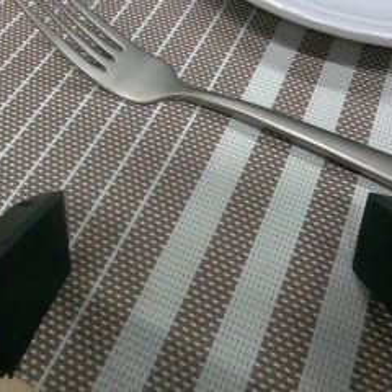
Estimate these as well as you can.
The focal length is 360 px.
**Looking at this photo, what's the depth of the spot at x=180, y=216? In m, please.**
about 0.107 m

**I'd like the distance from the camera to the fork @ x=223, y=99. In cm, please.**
about 12.2 cm

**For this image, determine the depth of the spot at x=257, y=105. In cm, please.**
about 12.1 cm

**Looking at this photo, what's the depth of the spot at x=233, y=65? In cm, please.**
about 13.6 cm

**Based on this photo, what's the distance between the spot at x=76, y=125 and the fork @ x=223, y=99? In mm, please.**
about 51 mm

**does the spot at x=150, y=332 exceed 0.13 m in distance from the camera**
nope

